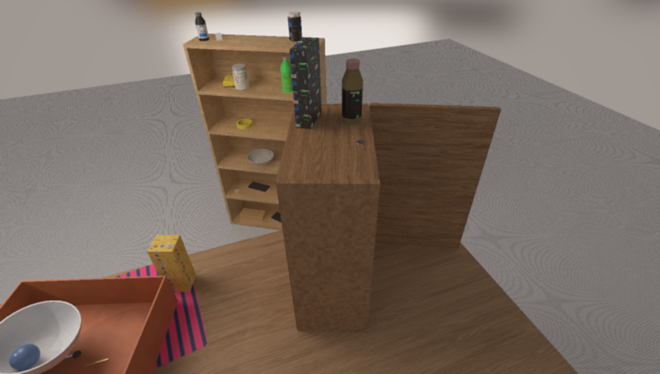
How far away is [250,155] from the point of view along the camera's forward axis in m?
2.238

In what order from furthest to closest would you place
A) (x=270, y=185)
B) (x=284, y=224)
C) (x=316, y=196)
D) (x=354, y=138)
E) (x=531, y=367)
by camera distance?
(x=270, y=185)
(x=531, y=367)
(x=354, y=138)
(x=284, y=224)
(x=316, y=196)

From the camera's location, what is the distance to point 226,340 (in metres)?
0.952

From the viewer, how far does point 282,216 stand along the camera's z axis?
0.701 meters

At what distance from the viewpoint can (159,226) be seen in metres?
2.518

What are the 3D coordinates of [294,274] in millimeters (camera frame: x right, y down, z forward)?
(-82, 204, 814)

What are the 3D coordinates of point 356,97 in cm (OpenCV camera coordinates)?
(5.8, -20.1, 78.2)

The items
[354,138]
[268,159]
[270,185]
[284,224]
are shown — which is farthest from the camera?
[270,185]

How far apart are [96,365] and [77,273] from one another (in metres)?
1.628

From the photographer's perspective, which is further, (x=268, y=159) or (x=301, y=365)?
(x=268, y=159)

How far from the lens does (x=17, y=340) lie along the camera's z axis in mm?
873

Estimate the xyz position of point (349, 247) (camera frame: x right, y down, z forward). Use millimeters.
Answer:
(41, 130, 751)

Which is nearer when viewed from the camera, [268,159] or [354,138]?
[354,138]

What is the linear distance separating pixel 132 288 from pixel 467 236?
2.044 m

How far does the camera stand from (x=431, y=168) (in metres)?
1.006

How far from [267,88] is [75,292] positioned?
130.5 cm

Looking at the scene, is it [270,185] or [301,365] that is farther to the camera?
[270,185]

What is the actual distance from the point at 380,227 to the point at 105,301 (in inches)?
34.25

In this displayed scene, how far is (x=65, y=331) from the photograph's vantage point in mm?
916

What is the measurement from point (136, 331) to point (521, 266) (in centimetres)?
210.7

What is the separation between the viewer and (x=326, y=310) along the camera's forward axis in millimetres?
901

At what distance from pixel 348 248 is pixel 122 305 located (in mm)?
746

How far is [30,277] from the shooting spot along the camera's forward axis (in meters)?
2.178
